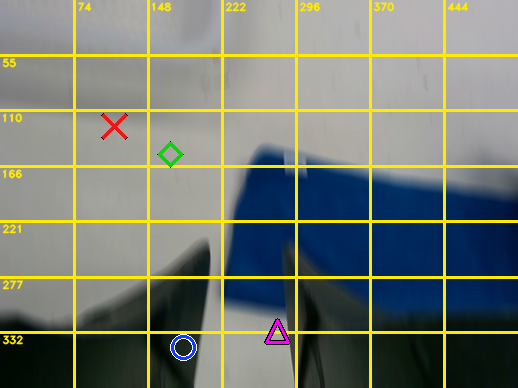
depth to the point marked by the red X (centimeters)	29.2
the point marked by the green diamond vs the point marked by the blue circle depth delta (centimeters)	20.9
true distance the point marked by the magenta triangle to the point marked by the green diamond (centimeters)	19.7
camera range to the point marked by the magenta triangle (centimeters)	30.0
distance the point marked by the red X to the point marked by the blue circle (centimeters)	25.6
